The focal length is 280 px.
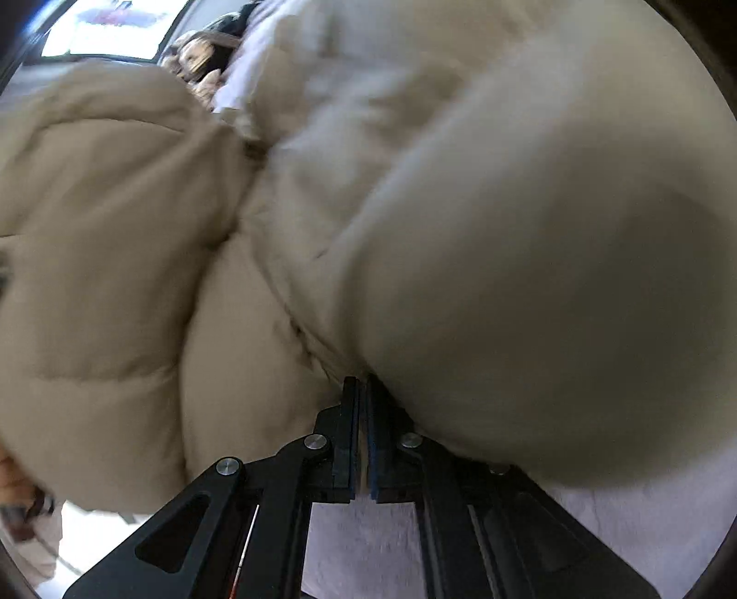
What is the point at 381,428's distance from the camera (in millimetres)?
83

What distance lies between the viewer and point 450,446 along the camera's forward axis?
0.08 m

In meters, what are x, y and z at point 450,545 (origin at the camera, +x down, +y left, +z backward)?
(0.046, -0.018, -0.040)

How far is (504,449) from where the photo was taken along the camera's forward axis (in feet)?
0.21

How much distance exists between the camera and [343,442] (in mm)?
80

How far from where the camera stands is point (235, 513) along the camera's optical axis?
0.181 ft

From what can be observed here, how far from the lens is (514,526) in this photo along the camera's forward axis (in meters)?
0.04

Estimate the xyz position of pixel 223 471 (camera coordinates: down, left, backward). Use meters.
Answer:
(0.045, 0.039, -0.064)

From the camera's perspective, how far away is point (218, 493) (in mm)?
56

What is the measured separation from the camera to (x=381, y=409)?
9.1 cm

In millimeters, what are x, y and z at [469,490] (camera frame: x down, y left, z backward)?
(46, -28, -60)

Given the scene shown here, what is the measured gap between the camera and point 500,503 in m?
0.05

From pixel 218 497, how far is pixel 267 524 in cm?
1.8
